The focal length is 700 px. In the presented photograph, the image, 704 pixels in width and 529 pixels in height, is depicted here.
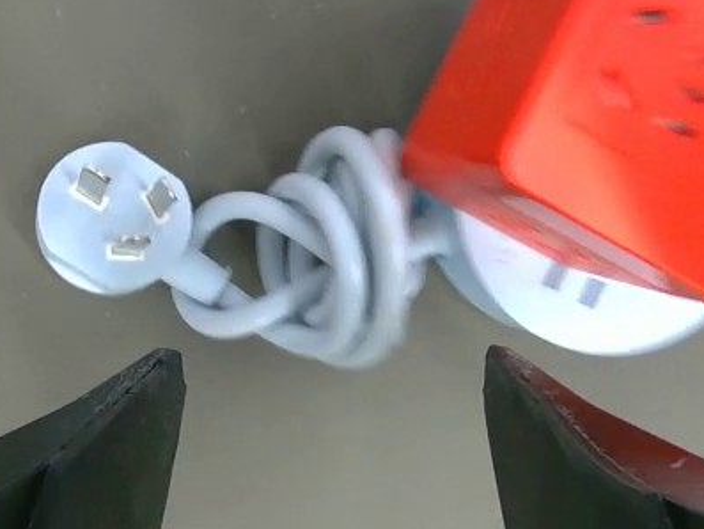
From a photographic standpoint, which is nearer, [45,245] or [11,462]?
[11,462]

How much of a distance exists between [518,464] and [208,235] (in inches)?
4.12

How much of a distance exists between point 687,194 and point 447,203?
0.059 m

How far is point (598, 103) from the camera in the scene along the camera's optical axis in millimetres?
117

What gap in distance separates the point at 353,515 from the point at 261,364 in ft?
0.190

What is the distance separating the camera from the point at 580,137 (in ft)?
0.384

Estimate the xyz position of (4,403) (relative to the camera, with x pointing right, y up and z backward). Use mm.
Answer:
(-96, -39, -186)

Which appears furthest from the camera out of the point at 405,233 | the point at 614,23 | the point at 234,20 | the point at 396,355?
the point at 396,355

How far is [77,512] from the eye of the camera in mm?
88

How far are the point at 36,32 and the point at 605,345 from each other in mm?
173

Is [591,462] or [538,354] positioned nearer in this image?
[591,462]

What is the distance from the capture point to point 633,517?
0.075m

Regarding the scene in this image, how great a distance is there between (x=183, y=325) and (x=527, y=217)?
0.342ft

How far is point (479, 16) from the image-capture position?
0.158 meters

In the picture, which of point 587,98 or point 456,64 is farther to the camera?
point 456,64

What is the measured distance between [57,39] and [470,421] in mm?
163

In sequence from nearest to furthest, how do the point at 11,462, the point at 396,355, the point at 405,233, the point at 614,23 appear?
the point at 11,462 < the point at 614,23 < the point at 405,233 < the point at 396,355

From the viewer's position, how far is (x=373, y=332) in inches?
6.22

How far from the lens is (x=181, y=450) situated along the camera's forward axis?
0.200 metres

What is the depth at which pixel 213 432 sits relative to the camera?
20.1 cm

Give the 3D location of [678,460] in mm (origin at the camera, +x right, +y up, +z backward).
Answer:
(41, -25, -87)

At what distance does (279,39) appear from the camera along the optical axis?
0.190 m

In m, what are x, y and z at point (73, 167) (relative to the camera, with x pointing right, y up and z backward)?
(-0.067, 0.023, -0.164)
